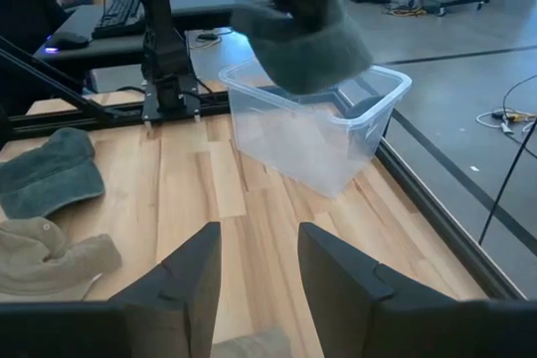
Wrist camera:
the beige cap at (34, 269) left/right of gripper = left
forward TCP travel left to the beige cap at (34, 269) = 21 centimeters
